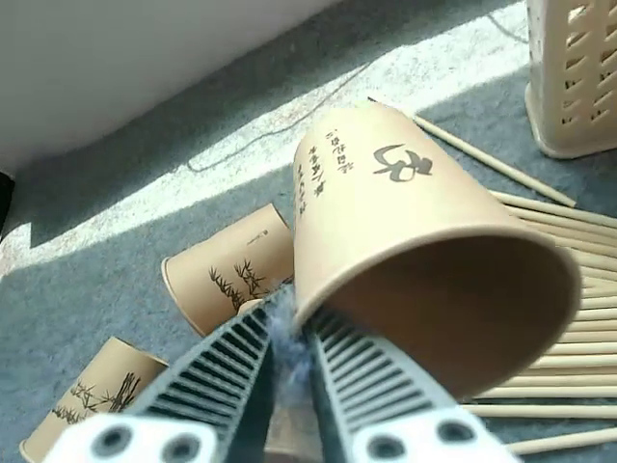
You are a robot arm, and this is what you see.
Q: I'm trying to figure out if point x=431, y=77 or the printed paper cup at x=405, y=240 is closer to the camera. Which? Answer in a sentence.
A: I'd say the printed paper cup at x=405, y=240.
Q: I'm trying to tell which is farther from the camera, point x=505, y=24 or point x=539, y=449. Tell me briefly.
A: Probably point x=505, y=24.
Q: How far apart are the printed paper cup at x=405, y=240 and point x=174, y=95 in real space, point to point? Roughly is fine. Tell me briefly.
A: About 488 mm.
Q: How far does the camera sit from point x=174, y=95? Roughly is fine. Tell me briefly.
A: Looks like 518 mm.
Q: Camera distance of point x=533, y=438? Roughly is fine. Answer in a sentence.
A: That's 229 mm.
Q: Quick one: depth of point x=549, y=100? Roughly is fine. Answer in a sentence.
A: The depth is 248 mm.
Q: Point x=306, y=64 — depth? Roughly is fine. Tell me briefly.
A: About 436 mm from the camera.
